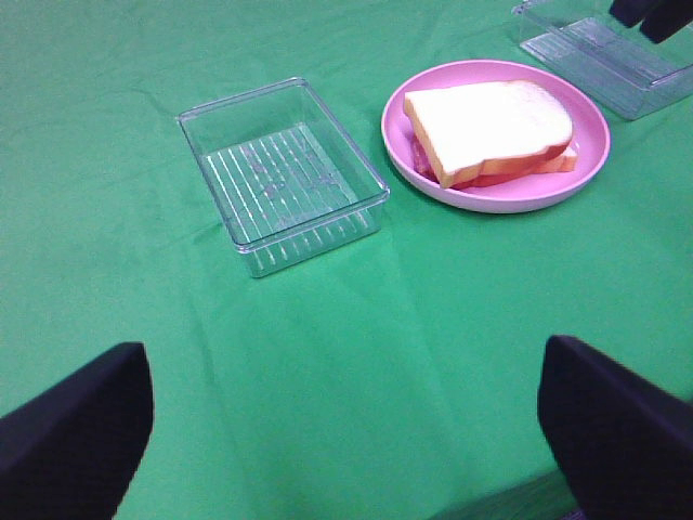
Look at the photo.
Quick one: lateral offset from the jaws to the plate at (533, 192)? 6.9 inches right.
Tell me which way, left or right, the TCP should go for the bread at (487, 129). Right.
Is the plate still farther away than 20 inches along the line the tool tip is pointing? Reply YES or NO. NO.
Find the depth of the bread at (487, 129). 19.3 inches.
